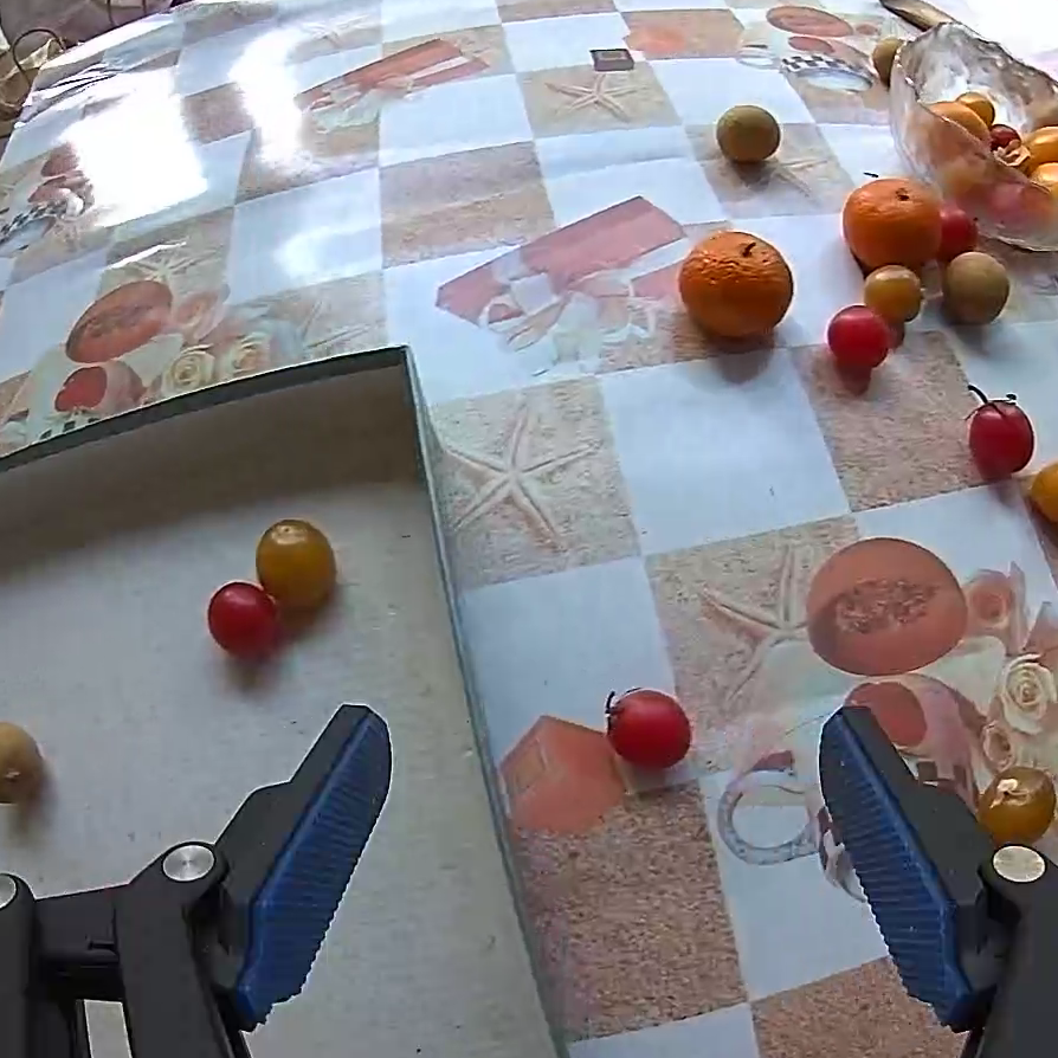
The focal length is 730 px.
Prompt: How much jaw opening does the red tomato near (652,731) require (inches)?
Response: 0.8

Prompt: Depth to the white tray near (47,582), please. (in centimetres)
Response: 19.3

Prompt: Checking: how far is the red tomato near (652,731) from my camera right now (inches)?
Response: 6.8

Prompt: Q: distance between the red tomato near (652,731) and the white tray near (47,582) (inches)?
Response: 7.9

